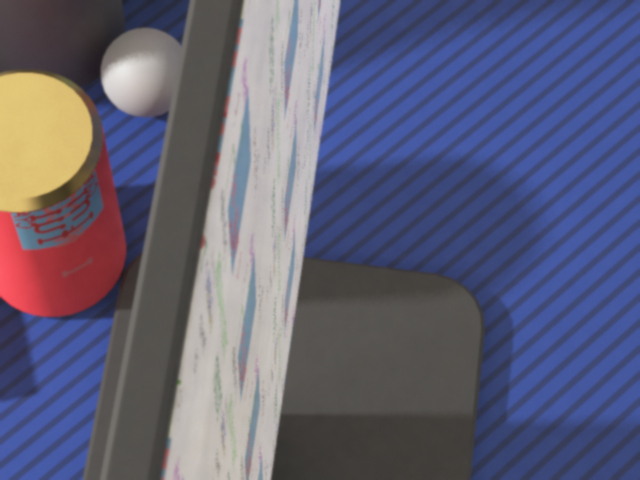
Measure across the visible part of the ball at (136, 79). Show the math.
Physical size ~ 4.1 cm
Opposite edges: (130, 113), (146, 28)
Apparent size = sqrt((146 - 130)**2 + (113 - 28)**2) = 86 px
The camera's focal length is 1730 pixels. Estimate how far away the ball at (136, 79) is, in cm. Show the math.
Distance from the camera = focal length * physical size / apparent size = 1730 * 4.1 / 86 = 82.5 cm
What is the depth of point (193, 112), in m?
0.28
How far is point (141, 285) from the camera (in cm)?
26.7
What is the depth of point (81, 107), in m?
0.71
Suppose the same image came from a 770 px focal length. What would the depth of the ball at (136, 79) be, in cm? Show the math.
Distance from the camera = focal length * physical size / apparent size = 770 * 4.1 / 86 = 36.7 cm
